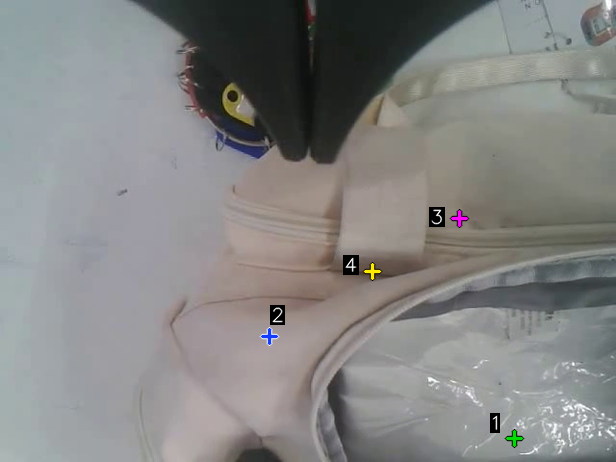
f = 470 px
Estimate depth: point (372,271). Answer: around 21.6 centimeters
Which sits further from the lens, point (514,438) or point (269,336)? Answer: point (514,438)
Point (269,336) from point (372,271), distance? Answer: around 5.9 centimeters
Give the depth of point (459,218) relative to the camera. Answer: around 23.6 centimeters
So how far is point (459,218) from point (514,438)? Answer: around 19.7 centimeters
